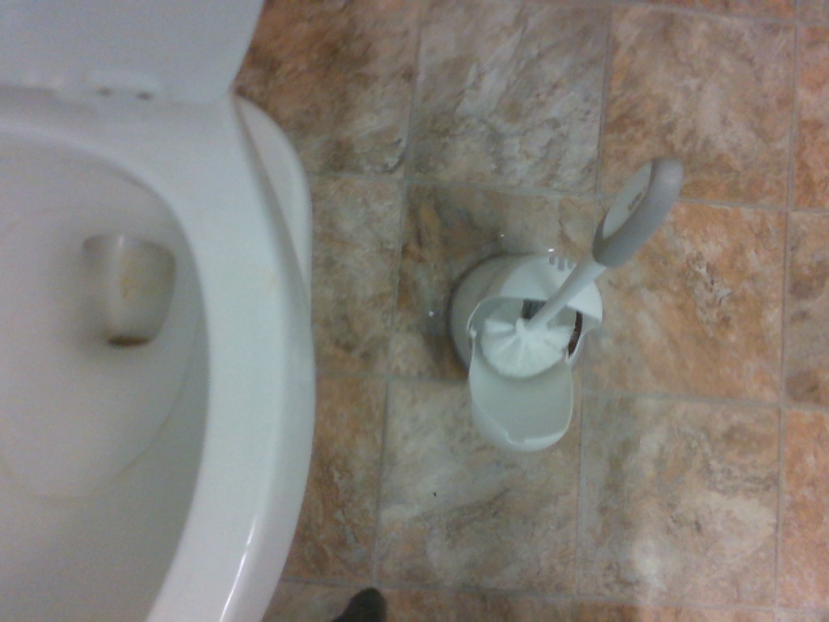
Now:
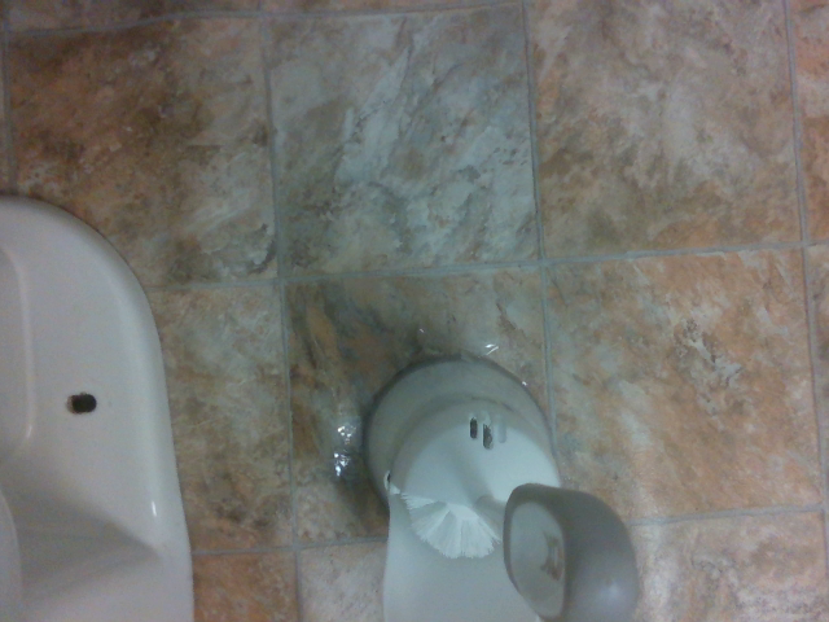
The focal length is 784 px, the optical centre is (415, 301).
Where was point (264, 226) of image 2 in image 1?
[399, 140]
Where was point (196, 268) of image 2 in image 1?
[347, 162]
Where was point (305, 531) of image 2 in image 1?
[396, 367]
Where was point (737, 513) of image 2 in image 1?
[716, 399]
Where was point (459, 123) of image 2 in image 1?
[551, 86]
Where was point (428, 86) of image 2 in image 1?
[533, 56]
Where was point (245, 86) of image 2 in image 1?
[403, 36]
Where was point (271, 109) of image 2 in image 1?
[417, 56]
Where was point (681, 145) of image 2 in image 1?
[709, 125]
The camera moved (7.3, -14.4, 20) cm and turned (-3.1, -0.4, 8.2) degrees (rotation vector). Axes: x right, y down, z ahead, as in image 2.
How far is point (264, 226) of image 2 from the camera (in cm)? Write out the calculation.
Match in image 1: (399, 140)
Lens distortion: small
Without the rotation = (399, 140) rotated by (3.1, 0.4, -8.2) degrees = (378, 99)
Disparity in y = 99 − 226 = -127 px
Pixels from centre = 99 − 301 = -202 px
Depth = (focal length × move down − pixels from centre × move ahead) ÷ disparity = (784 × (-14.4) − (-202) × 20) ÷ (-127) = (-11289.6 − (-4040)) ÷ (-127) = -7249.6 ÷ (-127) = 57.1 cm
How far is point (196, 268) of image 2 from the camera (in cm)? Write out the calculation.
Match in image 1: (347, 162)
Lens distortion: small
Without the rotation = (347, 162) rotated by (3.1, 0.4, -8.2) degrees = (329, 129)
Disparity in y = 129 − 268 = -139 px
Pixels from centre = 129 − 301 = -172 px
Depth = (focal length × move down − pixels from centre × move ahead) ÷ disparity = (784 × (-14.4) − (-172) × 20) ÷ (-139) = (-11289.6 − (-3440)) ÷ (-139) = -7849.6 ÷ (-139) = 56.5 cm
